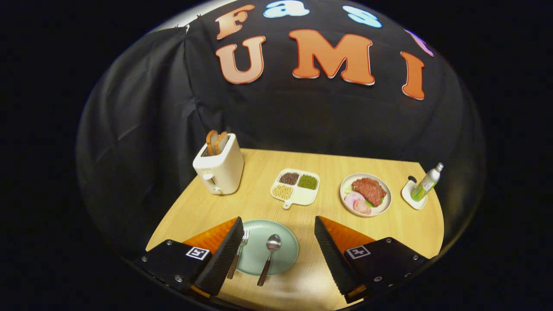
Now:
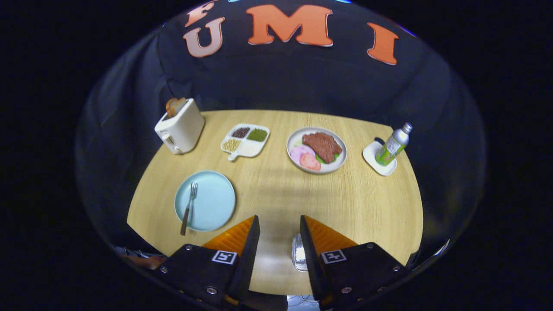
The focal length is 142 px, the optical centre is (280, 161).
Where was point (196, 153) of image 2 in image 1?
[240, 196]
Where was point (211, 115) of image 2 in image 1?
[249, 154]
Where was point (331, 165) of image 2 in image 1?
[379, 207]
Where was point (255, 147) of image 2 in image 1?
[308, 195]
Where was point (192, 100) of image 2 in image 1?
[233, 136]
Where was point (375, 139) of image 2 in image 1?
[408, 178]
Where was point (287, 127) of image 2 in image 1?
[333, 172]
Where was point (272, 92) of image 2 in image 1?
[314, 135]
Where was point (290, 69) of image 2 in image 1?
[333, 113]
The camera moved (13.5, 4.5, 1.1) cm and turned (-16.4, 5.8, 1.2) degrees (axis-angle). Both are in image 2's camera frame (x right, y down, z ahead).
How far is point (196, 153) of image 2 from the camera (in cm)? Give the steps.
Match in image 1: (240, 196)
Lens distortion: too large to triangulate
Estimated depth ≈ 49.6 cm
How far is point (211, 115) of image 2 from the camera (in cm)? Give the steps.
Match in image 1: (249, 154)
Lens distortion: too large to triangulate
Estimated depth ≈ 67.2 cm
